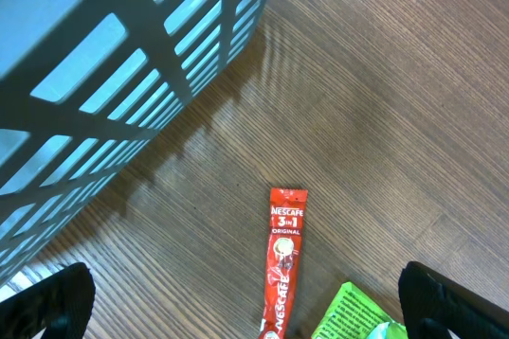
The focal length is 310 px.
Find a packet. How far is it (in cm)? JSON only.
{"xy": [288, 199], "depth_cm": 28.5}
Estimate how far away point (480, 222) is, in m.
0.302
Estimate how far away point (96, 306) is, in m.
0.286
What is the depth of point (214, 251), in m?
0.290
